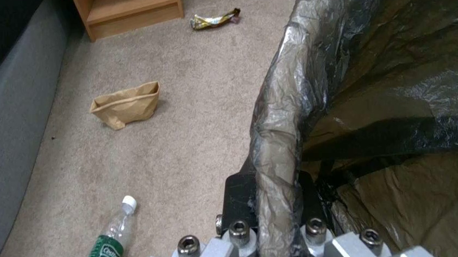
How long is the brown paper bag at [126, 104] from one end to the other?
around 0.17 m

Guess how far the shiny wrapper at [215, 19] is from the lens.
around 0.99 m

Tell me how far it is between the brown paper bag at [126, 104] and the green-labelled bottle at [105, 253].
around 0.33 m

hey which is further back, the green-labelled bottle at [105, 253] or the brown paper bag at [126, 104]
the brown paper bag

